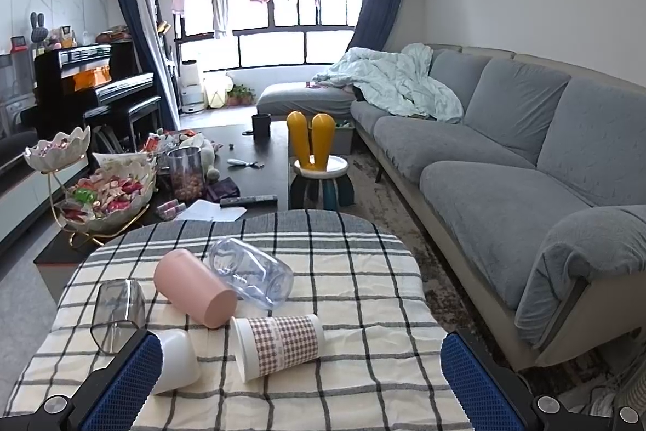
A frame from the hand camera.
The vertical direction in the picture that takes the brown houndstooth paper cup seen at (270, 345) to the pink cylindrical cup seen at (182, 278) is up.
The displacement taking the plain white cup seen at (179, 357) to the brown houndstooth paper cup seen at (270, 345), expressed in the camera's left/right, up/down and forward/back, is 9 centimeters to the right, 2 centimeters up and 1 centimeter forward.
